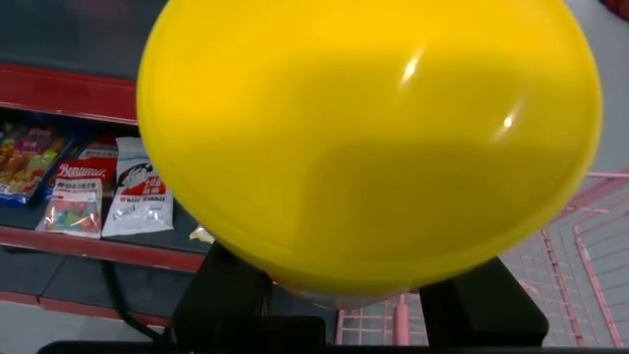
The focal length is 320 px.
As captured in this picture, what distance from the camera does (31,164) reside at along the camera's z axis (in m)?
0.696

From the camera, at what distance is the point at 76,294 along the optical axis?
0.973 metres

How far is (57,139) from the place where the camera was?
73.7 cm

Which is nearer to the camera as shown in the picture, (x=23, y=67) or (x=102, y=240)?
(x=23, y=67)

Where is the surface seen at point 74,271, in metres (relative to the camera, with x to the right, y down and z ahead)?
(-0.741, 0.287, 1.001)

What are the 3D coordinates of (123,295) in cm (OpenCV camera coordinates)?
(-57.5, 35.1, 97.6)

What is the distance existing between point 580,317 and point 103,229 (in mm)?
905

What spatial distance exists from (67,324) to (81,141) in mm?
608

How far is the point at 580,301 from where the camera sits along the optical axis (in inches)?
23.33

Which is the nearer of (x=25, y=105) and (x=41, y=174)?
(x=25, y=105)

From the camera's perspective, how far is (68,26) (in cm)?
34.0

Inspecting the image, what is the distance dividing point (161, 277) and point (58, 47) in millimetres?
844

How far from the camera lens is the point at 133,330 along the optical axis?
97.6cm

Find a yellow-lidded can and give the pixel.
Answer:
(369, 138)

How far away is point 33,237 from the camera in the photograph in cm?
64.8

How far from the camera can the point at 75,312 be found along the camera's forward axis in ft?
3.240

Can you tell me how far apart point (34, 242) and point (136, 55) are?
22.86 inches
